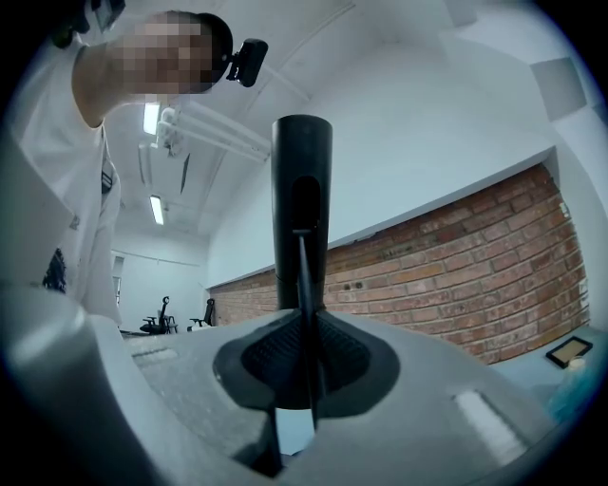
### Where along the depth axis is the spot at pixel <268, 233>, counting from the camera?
About 117 cm.

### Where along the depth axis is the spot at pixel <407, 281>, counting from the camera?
About 52 cm.

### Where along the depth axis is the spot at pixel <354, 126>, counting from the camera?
About 71 cm.

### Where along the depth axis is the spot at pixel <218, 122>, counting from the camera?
About 111 cm.

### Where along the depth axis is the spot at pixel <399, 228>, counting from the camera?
About 59 cm.

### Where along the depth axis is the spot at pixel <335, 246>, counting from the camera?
About 74 cm.

